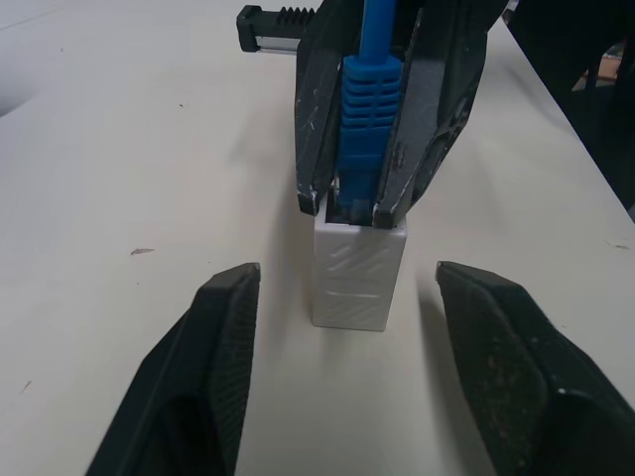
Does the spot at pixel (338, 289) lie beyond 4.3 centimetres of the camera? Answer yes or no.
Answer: Yes.
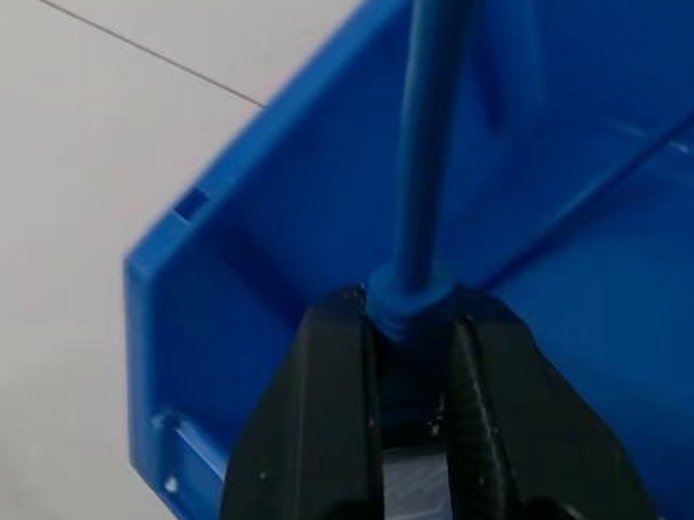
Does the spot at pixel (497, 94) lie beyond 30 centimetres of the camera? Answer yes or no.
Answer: No.
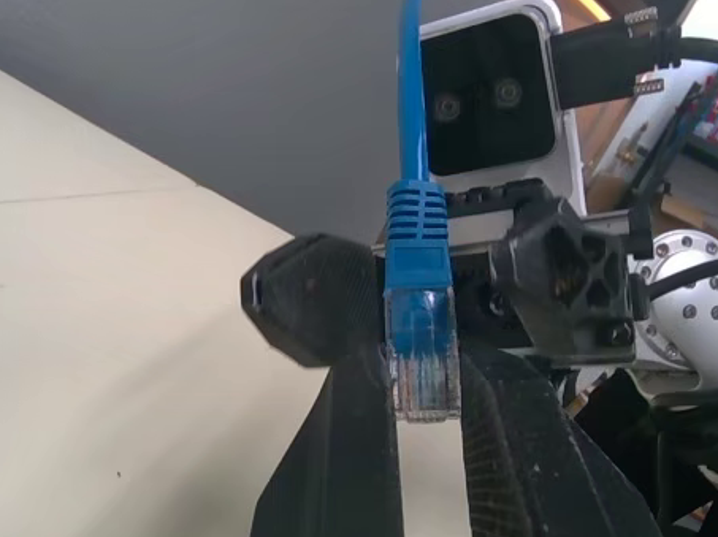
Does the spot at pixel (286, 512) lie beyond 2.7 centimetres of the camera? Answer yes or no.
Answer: Yes.
